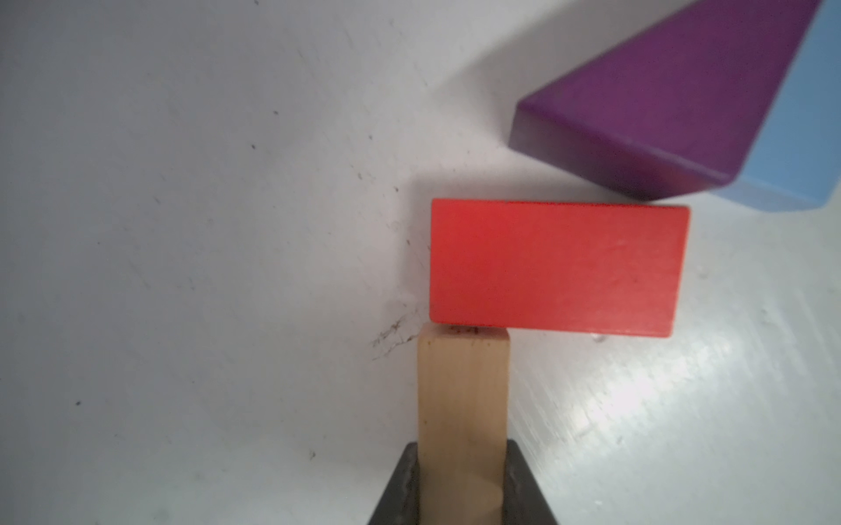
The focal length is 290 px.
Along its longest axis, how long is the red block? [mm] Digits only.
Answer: 55
